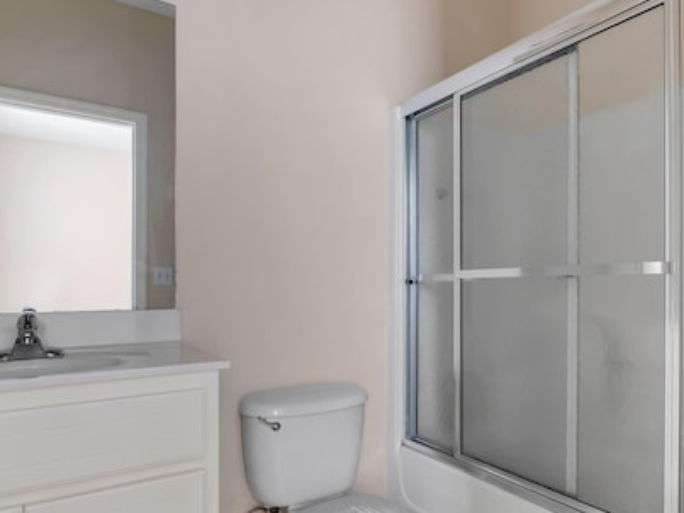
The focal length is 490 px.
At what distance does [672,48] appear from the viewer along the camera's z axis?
120 centimetres

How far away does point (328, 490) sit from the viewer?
1530 millimetres

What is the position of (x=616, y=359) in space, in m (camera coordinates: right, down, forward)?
(0.83, 0.31, 1.44)

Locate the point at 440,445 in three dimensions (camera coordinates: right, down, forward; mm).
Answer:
(378, 726, 1812)

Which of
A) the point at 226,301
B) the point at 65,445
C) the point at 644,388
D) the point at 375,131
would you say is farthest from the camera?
the point at 375,131

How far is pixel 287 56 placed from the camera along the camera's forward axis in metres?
1.79

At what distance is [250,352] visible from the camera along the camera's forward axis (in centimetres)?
164

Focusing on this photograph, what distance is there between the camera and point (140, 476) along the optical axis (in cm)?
104

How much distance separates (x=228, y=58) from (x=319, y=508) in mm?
1464

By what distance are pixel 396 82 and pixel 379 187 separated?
45cm

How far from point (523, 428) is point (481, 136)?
104 centimetres

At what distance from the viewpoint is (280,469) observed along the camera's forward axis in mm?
1460

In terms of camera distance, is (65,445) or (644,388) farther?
(644,388)

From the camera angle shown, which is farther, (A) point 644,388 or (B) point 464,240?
(B) point 464,240

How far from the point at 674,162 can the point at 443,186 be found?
2.73 feet

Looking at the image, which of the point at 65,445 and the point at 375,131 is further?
the point at 375,131

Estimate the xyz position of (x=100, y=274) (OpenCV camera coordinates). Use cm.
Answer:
(-70, 6, 146)

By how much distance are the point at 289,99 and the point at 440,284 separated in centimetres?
89

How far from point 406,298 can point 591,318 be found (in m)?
0.69

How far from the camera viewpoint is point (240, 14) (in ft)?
5.63

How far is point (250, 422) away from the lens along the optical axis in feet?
4.89

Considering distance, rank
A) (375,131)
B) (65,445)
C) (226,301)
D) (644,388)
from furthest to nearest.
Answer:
(375,131) → (226,301) → (644,388) → (65,445)

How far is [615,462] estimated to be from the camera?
1.35 metres
